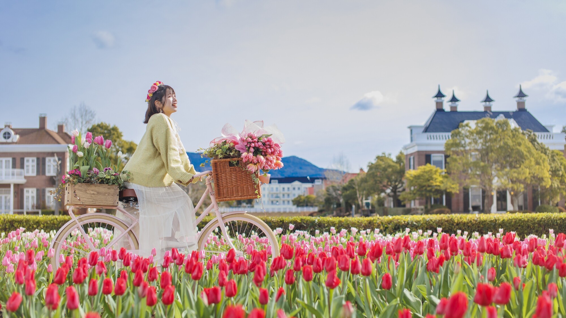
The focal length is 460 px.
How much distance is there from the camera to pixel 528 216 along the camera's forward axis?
890 cm

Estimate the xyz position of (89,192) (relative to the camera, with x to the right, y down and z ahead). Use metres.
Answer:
(-1.72, 0.30, 4.07)

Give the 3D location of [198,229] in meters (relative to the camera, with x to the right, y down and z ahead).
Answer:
(-1.73, 1.45, 9.38)

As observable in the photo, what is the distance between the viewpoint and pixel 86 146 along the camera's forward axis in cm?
436

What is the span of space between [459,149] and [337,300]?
2612 centimetres

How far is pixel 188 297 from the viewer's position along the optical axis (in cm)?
230

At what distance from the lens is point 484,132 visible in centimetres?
2552

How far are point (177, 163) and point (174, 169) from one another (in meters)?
0.10

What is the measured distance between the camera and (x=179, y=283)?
291cm

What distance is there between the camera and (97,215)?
4.20 metres

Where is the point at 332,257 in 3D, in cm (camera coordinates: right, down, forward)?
(27, 54, 249)

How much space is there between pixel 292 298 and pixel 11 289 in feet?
5.66

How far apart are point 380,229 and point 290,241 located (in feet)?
11.4

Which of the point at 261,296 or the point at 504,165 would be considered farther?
the point at 504,165

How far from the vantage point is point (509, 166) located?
83.6 feet

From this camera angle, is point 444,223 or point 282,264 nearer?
point 282,264

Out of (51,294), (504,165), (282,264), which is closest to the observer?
(51,294)

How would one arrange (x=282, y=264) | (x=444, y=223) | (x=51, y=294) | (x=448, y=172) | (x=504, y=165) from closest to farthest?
(x=51, y=294), (x=282, y=264), (x=444, y=223), (x=504, y=165), (x=448, y=172)

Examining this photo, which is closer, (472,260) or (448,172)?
(472,260)

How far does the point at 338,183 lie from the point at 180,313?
3809 centimetres

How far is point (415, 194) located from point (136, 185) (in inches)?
1090

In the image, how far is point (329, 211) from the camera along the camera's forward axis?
37281 millimetres

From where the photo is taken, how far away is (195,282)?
263 cm
